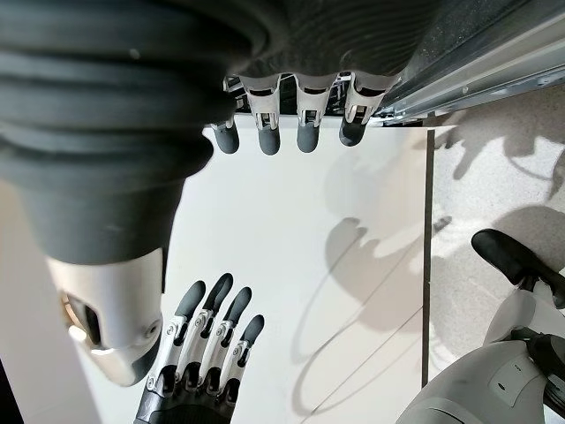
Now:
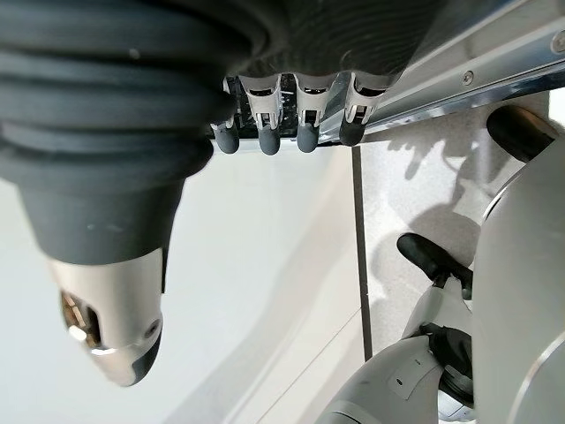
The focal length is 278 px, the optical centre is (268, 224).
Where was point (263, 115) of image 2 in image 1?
on the gripper
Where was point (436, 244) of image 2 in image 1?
[520, 243]
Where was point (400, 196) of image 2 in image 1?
[480, 187]
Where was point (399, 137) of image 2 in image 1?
[485, 120]
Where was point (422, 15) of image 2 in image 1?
on the gripper
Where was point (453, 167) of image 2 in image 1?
[550, 155]
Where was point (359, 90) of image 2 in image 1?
on the gripper
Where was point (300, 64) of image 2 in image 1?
on the gripper
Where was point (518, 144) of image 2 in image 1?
out of view
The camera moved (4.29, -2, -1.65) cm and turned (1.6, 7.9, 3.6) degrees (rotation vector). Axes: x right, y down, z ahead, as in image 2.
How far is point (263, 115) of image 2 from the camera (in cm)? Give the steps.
In image 1: it moves with the camera, so can't triangulate
Estimated depth: about 15.5 cm
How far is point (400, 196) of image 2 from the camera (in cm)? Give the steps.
In image 1: (480, 187)
Lens distortion: small
Without the rotation = (480, 187) rotated by (-1.6, -7.9, -3.6) degrees = (422, 187)
Disparity in x = 422 - 400 = 22 px
Pixels from centre = 422 - 268 = 154 px
Depth = (focal length * move right - pixels from centre * move ahead) / disparity = (278 * 4.29 - 154 * (-1.65)) / 22 = (1192.62 - (-254.1)) / 22 = 1446.72 / 22 = 65.8 cm
